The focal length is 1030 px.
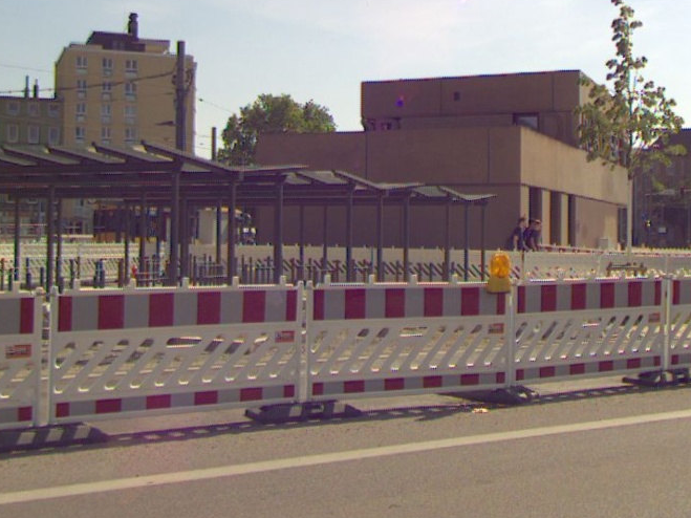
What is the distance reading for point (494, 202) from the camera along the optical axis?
3152 cm

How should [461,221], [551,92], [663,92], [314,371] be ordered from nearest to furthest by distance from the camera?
[314,371] → [663,92] → [461,221] → [551,92]

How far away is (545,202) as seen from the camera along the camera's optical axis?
1448 inches

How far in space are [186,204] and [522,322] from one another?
1789 centimetres

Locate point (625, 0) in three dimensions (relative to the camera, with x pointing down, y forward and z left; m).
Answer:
(-4.69, 19.35, -5.27)

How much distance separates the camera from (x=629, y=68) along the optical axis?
1945 cm

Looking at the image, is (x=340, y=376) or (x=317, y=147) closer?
(x=340, y=376)

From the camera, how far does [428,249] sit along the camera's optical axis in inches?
1137

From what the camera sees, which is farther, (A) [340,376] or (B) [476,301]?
(B) [476,301]

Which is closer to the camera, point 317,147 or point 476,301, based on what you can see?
point 476,301

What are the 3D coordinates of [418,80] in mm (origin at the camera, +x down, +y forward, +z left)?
(-7021, 41858, -2998)

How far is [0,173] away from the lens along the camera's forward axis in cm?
1643

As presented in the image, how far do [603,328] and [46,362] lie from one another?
25.3 ft

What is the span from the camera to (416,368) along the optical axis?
9298mm

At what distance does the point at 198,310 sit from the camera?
26.8 ft

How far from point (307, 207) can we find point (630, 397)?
25468mm

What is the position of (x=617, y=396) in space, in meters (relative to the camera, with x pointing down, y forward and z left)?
(1.14, 9.02, -2.34)

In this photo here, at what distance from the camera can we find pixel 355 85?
141 ft

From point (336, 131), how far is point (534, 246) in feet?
27.9

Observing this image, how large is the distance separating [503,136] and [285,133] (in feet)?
24.3

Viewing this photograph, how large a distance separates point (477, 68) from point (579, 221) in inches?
279

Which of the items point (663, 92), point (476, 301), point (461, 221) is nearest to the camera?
point (476, 301)

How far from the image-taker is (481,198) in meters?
31.7
